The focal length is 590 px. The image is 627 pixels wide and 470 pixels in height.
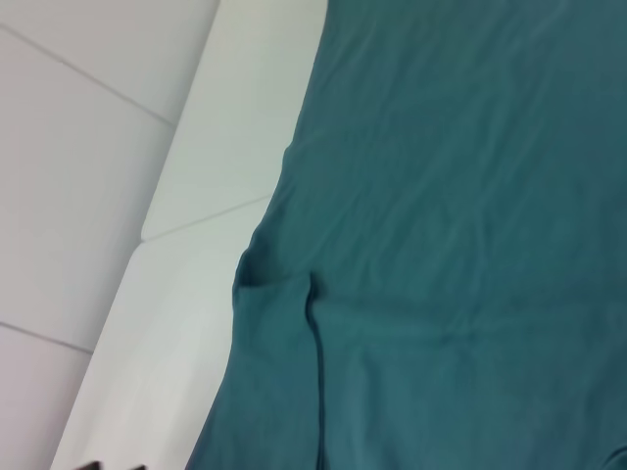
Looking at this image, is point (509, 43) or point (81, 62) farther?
point (81, 62)

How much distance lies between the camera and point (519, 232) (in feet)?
1.173

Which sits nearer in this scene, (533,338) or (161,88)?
(533,338)

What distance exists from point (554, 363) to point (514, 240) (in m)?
0.081

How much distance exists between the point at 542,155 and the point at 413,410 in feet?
0.577

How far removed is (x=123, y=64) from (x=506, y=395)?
0.800 metres

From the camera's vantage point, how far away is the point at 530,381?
313 millimetres

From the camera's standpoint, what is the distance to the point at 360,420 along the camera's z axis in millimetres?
392

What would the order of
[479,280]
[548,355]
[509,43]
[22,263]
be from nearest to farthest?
[548,355] → [479,280] → [509,43] → [22,263]

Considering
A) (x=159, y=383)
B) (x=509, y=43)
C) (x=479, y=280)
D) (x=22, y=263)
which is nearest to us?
(x=479, y=280)

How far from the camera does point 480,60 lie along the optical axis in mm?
452

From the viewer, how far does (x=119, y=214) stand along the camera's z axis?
889 millimetres

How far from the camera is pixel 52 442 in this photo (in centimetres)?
80.9

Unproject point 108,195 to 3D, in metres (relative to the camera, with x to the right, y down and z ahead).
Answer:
(-0.312, -0.062, 0.882)

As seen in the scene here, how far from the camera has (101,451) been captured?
67.5 centimetres

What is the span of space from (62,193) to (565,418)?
74.5cm

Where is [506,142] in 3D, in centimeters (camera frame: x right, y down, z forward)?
(12.4, -6.3, 39.7)

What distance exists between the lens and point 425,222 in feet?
1.390

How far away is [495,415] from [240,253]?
356 millimetres

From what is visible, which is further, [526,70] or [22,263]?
[22,263]

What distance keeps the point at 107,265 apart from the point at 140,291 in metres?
0.117

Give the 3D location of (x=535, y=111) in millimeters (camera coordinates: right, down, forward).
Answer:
(141, -82, 389)

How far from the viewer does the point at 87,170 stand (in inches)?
34.12
